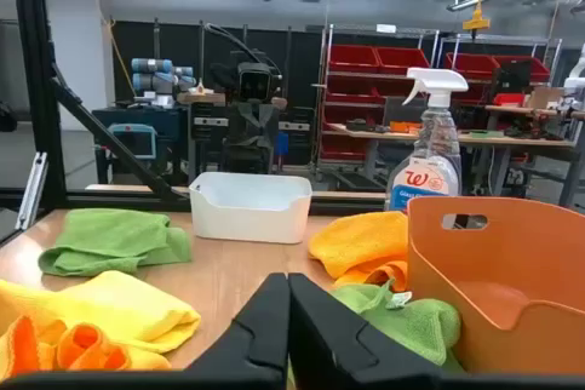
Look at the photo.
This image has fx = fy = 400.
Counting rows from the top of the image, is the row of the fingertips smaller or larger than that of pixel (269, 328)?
smaller
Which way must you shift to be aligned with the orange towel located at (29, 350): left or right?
left
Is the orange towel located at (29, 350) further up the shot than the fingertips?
no
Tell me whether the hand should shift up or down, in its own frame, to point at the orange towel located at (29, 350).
down
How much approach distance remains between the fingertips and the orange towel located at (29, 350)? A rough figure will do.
~10cm
